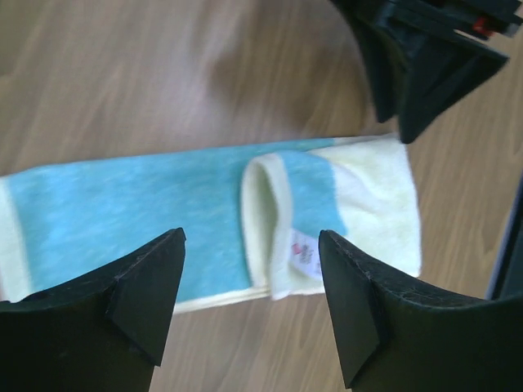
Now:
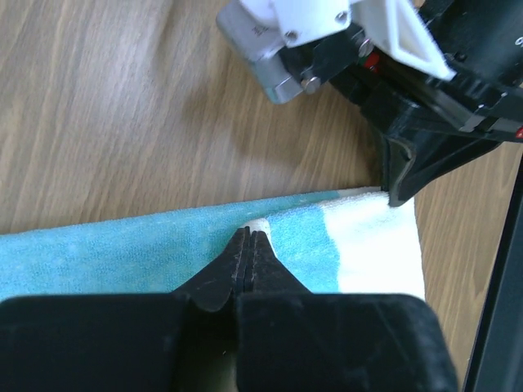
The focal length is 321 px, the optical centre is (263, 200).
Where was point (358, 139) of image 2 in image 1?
[362, 100]
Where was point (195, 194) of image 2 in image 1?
[230, 132]
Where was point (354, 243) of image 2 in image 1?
[353, 178]
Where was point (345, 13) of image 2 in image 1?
out of view
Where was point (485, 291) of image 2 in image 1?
[496, 250]
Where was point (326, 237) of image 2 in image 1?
[328, 168]
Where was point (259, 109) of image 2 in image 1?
[280, 73]
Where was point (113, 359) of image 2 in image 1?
on the gripper
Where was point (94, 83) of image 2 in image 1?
[166, 52]
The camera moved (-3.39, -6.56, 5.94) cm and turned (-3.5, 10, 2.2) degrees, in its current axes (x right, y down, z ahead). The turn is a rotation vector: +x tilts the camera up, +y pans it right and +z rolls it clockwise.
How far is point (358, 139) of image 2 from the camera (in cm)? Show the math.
In image 1: (362, 100)
Lens distortion: small
Without the rotation = (362, 100) rotated by (3.5, -10, -2.2) degrees = (300, 79)
Shift in y = 79 − 139 = -60 px
Pixels from centre = 79 − 200 = -121 px
Depth = (focal length × move down − pixels from centre × move ahead) / shift = (321 × (-6.56) − (-121) × 5.94) / (-60) = (-2105.76 − (-718.74)) / (-60) = -1387.02 / (-60) = 23.1 cm
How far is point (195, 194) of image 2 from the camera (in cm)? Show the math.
In image 1: (230, 132)
Lens distortion: small
Without the rotation = (230, 132) rotated by (3.5, -10, -2.2) degrees = (168, 111)
Shift in y = 111 − 194 = -83 px
Pixels from centre = 111 − 200 = -89 px
Depth = (focal length × move down − pixels from centre × move ahead) / shift = (321 × (-6.56) − (-89) × 5.94) / (-83) = (-2105.76 − (-528.66)) / (-83) = -1577.1 / (-83) = 19.0 cm
